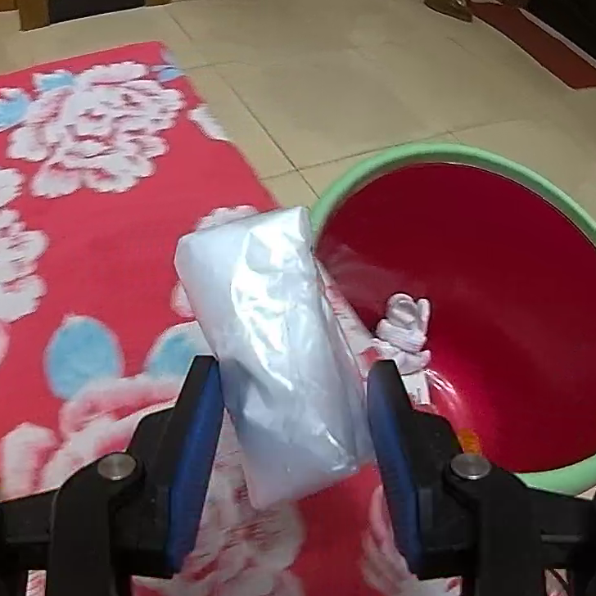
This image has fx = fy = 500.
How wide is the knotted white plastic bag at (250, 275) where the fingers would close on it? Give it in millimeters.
29 mm
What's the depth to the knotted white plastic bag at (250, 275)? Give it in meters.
0.117 m
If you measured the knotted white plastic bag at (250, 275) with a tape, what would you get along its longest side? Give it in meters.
0.068 m
